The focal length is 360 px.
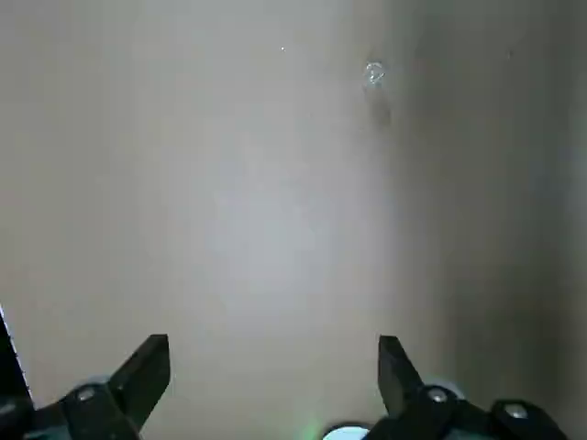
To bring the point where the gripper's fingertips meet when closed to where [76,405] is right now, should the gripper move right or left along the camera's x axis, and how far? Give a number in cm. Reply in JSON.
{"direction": "left", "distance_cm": 4.8}

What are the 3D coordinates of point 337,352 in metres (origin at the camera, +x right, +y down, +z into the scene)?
(0.079, 0.235, 0.655)

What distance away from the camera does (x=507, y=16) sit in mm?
498

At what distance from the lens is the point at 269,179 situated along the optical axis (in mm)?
586

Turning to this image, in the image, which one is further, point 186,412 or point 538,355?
point 186,412

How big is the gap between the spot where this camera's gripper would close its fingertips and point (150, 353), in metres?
0.054

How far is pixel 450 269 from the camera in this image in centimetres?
59.6

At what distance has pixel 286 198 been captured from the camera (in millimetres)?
591

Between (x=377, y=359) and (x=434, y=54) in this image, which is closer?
(x=434, y=54)

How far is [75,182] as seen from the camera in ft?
2.025

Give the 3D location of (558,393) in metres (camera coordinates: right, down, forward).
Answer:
(0.474, 0.304, 0.637)

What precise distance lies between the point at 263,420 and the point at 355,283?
0.347 metres

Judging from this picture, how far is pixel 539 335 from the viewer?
612 millimetres

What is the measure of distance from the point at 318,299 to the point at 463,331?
0.856ft

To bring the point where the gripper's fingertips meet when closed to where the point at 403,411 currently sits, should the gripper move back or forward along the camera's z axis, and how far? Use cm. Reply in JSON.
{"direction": "back", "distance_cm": 7.3}

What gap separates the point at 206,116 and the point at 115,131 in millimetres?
160

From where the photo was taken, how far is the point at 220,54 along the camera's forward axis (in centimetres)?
54.4

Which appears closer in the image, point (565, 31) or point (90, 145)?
point (565, 31)

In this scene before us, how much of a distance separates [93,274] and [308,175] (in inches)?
17.41

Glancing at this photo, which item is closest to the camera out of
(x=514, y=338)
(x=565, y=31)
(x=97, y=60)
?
(x=565, y=31)

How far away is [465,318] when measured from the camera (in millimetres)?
616

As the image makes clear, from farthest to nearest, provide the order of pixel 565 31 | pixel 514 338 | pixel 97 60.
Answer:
pixel 514 338 > pixel 97 60 > pixel 565 31

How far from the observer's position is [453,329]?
0.623 meters

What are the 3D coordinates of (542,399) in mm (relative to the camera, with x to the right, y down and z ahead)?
(450, 317, 642)

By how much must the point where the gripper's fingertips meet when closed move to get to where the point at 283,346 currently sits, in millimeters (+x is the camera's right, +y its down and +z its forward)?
(-13, 177, 506)

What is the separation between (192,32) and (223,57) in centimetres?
6.0

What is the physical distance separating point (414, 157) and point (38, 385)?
866 millimetres
